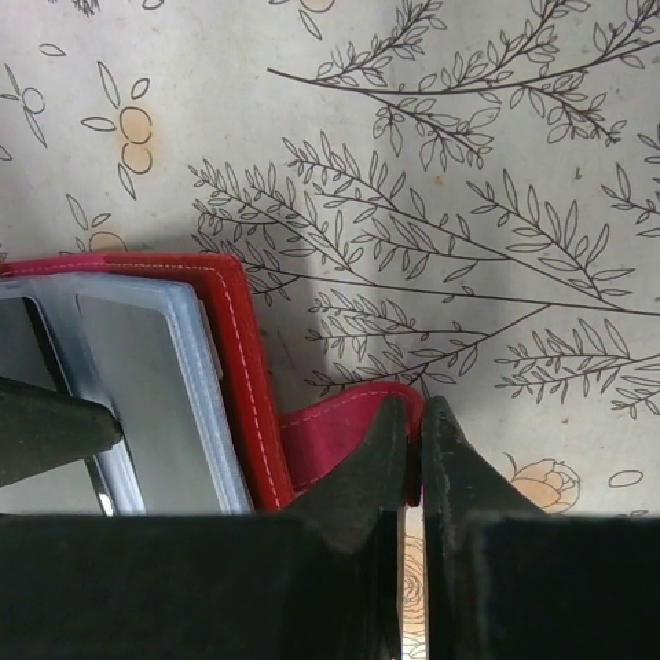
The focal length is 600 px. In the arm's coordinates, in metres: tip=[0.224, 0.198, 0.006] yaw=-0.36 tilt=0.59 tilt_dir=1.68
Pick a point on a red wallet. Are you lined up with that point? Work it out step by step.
Red wallet: pixel (294, 446)
Spot straight below the gripper: (420, 402)
Gap right in the image ≈ -0.030 m
Gap up in the image ≈ -0.011 m
Image right, in the arm's axes = (cos(yaw), sin(yaw)) = (cos(-0.36), sin(-0.36)) = (0.936, -0.352)
Image up, in the arm's axes = (-sin(yaw), cos(yaw)) = (0.352, 0.936)
Move = gap right * image right + gap up * image up = -0.030 * (0.936, -0.352) + (-0.011) * (0.352, 0.936) = (-0.032, 0.000) m
Target = tip + move = (0.224, 0.198) + (-0.032, 0.000) = (0.192, 0.198) m
Length of the move = sqrt((-0.032)^2 + 0.000^2) = 0.032 m
Lined up (within 0.02 m)? 0.032 >= 0.02, so no
